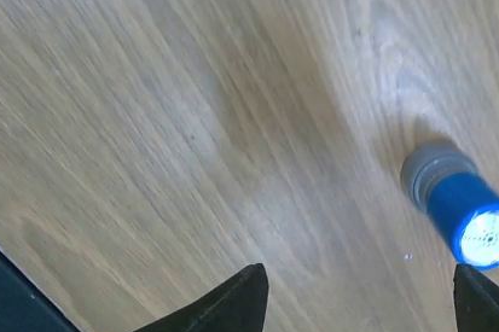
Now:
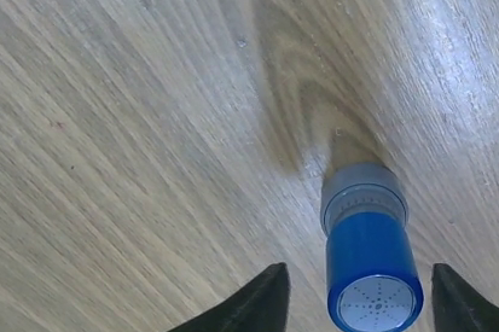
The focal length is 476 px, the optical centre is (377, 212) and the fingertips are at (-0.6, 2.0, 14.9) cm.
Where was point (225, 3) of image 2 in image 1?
[349, 1]
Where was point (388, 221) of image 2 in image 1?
[476, 178]
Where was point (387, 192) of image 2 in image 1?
[464, 162]
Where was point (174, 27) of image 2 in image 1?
[305, 18]
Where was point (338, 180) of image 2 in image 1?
[422, 154]
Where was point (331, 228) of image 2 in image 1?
[427, 191]
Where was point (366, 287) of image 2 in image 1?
[484, 223]
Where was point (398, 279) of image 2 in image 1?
out of view
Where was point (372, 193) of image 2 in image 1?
[456, 162]
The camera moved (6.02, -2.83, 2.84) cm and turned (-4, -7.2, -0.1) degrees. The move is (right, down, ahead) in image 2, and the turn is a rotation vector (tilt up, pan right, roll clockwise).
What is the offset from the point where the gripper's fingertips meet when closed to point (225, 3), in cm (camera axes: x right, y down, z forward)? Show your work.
Match in image 1: (349, 1)
Lens distortion: small
Without the rotation = (349, 1) rotated by (4, 7.2, 0.1) degrees = (409, -40)
Shift in x = 409 − 225 = 184 px
Pixels from centre = 409 − 377 = 32 px
Depth = (focal length × move right − pixels from centre × move ahead) / shift = (476 × 6.02 − 32 × 2.84) / 184 = (2865.52 − 90.88) / 184 = 2774.64 / 184 = 15.1 cm
Right of the camera = (x − centre x) × depth / focal length = (225 − 377) × 15.1 / 476 = -4.8 cm
Down from the camera = (y − centre y) × depth / focal length = (3 − 212) × 15.1 / 476 = -6.6 cm
Offset = (right, down, depth) − fingertips = (-4.8, -6.6, 15.1) − (-0.6, 2.0, 14.9) = (-4.2, -8.6, 0.2) cm
Would closing now pinch that exact spot? no
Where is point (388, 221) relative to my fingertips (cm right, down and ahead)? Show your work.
Match in image 1: (476, 178)
Lens distortion: small
Without the rotation = (476, 178) rotated by (4, 7.2, 0.1) degrees = (542, 143)
Shift in x = 542 − 388 = 154 px
Pixels from centre = 542 − 377 = 165 px
Depth = (focal length × move right − pixels from centre × move ahead) / shift = (476 × 6.02 − 165 × 2.84) / 154 = (2865.52 − 468.6) / 154 = 2396.92 / 154 = 15.6 cm
Right of the camera = (x − centre x) × depth / focal length = (388 − 377) × 15.6 / 476 = 0.4 cm
Down from the camera = (y − centre y) × depth / focal length = (221 − 212) × 15.6 / 476 = 0.3 cm
Offset = (right, down, depth) − fingertips = (0.4, 0.3, 15.6) − (-0.6, 2.0, 14.9) = (1.0, -1.7, 0.7) cm
Would closing now pinch that exact spot? no
